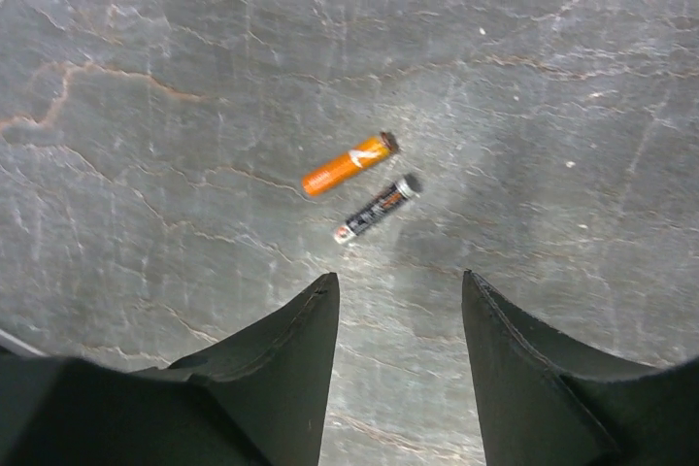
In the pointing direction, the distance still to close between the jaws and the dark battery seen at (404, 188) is 4.5 cm.
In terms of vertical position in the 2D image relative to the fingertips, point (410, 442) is further down.
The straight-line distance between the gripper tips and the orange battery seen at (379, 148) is 5.9 cm.
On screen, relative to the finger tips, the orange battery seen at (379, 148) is higher.
